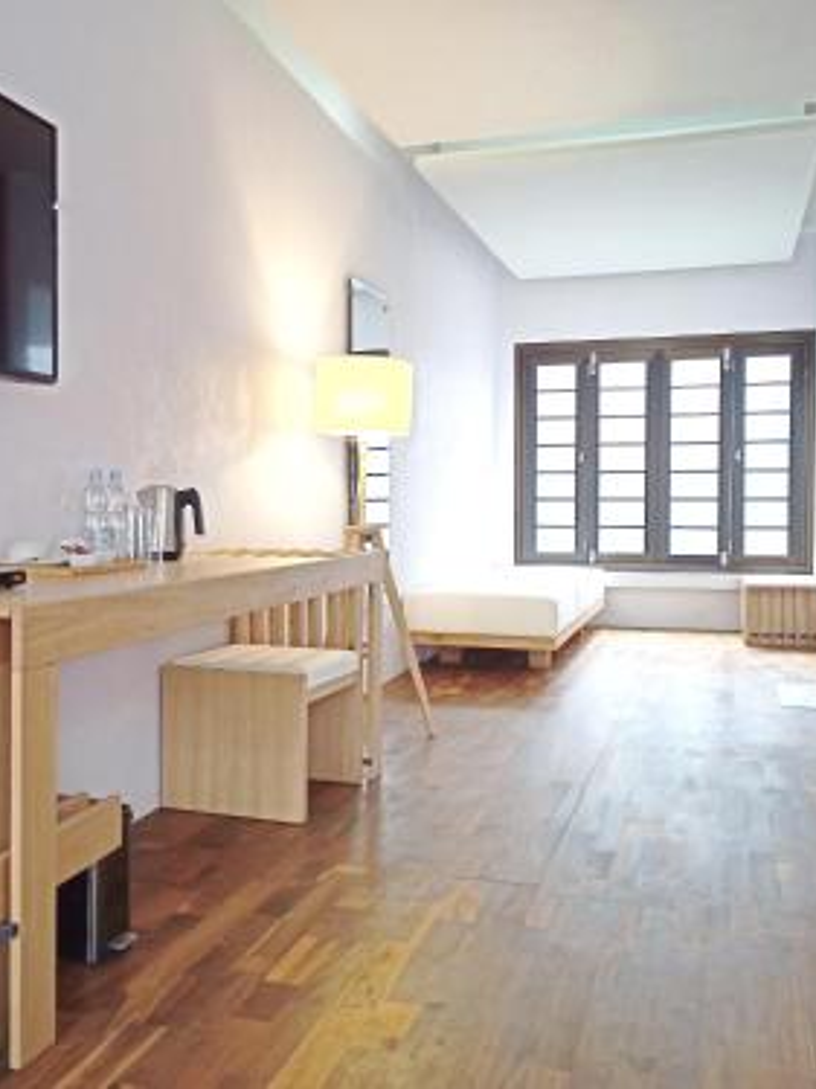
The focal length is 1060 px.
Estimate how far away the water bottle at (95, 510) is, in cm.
268.8
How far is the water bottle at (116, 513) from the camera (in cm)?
267.0
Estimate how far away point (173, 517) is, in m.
2.812
